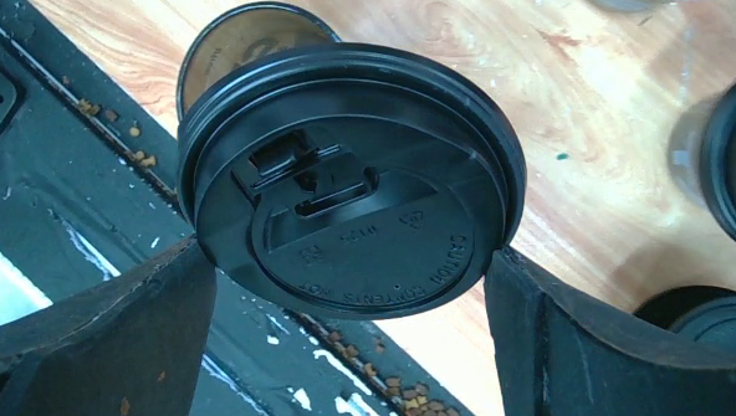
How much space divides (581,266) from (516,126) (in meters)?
0.092

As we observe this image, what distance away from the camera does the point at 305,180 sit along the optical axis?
0.404 ft

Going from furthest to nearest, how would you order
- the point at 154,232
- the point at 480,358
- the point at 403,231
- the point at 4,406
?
the point at 154,232 > the point at 480,358 > the point at 403,231 > the point at 4,406

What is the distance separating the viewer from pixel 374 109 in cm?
11.1

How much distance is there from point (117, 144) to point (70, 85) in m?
0.058

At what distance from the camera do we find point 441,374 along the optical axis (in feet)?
1.127

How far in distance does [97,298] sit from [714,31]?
0.327m

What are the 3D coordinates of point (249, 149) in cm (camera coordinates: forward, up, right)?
(11.3, 1.3, -2.5)

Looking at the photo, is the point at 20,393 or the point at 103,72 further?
the point at 103,72

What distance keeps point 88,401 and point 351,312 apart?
0.082 metres

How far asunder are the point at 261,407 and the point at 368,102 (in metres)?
0.310

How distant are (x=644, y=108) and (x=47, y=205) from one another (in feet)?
1.301

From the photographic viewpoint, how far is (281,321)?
14.18 inches

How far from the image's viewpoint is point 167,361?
0.114 m

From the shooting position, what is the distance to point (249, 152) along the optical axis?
11.4 cm

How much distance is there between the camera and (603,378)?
0.070 m

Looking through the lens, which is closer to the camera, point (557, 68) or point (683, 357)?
point (683, 357)

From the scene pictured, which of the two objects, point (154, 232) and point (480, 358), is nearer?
point (480, 358)

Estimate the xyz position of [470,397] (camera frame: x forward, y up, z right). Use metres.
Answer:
(0.342, -0.120, 0.065)

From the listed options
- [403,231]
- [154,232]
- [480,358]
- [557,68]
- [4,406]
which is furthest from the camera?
[154,232]

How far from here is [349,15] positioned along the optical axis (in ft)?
1.062

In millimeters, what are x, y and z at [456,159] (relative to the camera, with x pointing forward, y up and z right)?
(118, 11, 20)

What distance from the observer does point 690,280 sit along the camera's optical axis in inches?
12.14
